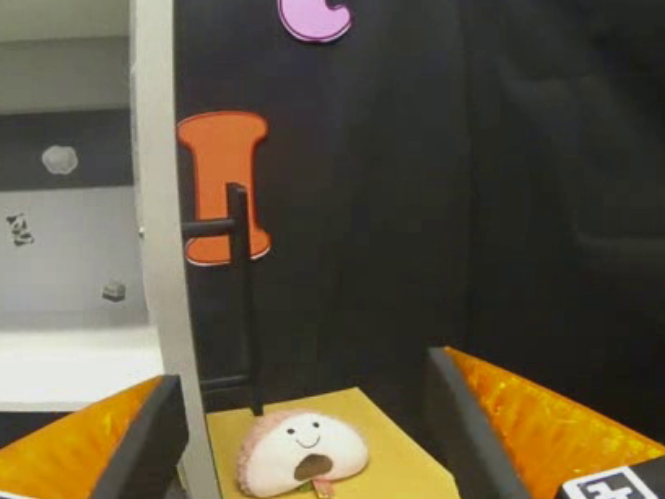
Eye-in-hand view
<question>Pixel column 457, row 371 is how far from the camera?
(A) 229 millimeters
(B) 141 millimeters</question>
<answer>B</answer>
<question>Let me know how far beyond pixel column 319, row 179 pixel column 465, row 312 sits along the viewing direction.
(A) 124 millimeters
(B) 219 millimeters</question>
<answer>B</answer>
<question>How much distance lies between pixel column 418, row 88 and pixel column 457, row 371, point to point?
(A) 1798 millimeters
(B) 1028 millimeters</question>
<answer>B</answer>
